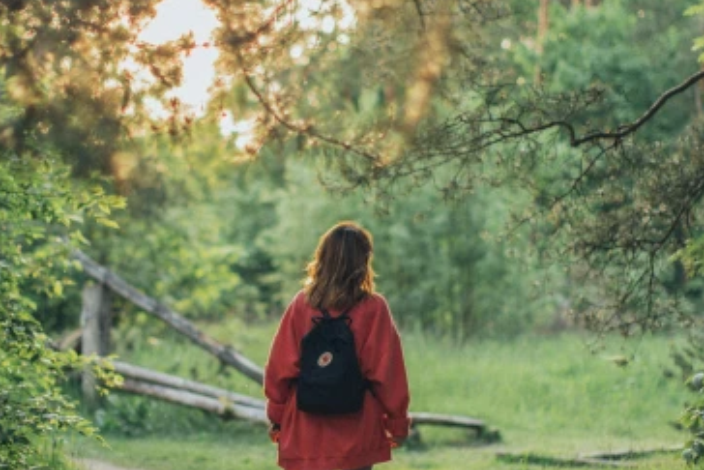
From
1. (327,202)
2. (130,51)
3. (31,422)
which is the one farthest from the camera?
(327,202)

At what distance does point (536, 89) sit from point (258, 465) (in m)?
7.01

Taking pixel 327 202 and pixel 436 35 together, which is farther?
pixel 327 202

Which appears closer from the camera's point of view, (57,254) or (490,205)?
(57,254)

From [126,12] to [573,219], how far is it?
339 cm

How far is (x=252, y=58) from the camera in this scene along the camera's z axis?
20.9 ft

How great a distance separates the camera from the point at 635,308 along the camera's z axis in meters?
7.62

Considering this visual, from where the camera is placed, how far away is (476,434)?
51.3 ft

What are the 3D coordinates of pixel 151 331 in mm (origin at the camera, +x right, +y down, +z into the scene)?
(-3006, 1452, 18476)

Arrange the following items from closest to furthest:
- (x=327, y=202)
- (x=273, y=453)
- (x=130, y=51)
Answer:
(x=130, y=51) → (x=273, y=453) → (x=327, y=202)

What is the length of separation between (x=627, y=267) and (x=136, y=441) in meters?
8.74

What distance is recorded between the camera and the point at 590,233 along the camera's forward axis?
24.8 ft

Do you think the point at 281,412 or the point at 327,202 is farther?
the point at 327,202

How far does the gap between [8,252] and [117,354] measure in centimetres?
1008

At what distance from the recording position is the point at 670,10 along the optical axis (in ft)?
108

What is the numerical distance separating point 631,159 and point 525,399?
38.5 ft

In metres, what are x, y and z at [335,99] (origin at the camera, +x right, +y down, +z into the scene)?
(-0.10, -0.78, 7.23)

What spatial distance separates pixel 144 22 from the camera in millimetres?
5520

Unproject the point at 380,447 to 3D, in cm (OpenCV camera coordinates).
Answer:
(14, 110, 640)

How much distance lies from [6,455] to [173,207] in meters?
12.4

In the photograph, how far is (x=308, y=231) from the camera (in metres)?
26.1

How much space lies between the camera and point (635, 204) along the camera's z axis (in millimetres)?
7500

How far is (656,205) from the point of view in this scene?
292 inches
